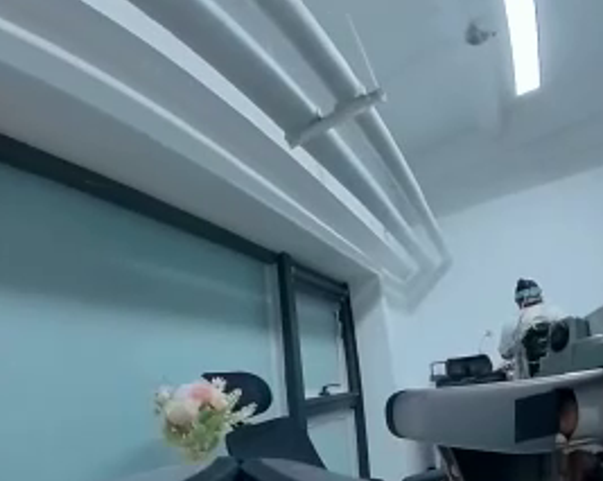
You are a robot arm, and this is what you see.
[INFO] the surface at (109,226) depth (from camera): 113 centimetres
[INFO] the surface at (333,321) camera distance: 254 centimetres
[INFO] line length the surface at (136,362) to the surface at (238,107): 102 centimetres
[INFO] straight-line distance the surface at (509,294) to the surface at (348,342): 160 centimetres
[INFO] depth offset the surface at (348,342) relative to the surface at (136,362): 153 centimetres
